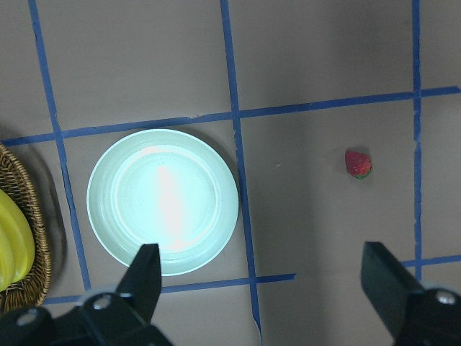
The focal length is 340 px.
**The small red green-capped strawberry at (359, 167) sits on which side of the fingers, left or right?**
Right for the small red green-capped strawberry at (359, 167).

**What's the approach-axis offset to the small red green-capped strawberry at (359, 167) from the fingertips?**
Close to 10.8in.

